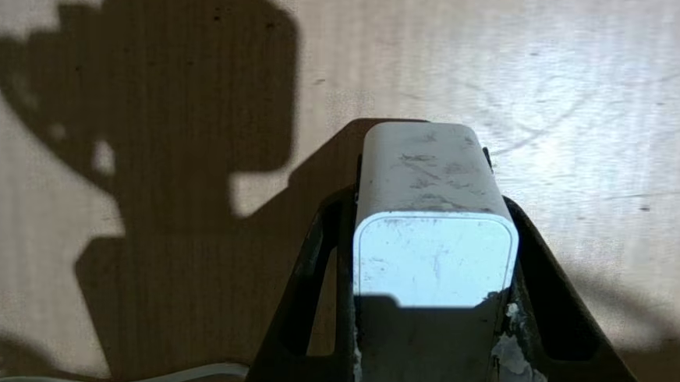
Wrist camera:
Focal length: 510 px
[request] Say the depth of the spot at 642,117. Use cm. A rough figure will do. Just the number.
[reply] 13
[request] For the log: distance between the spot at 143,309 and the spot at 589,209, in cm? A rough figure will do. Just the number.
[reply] 13
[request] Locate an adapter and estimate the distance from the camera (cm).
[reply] 434,252, 9 cm
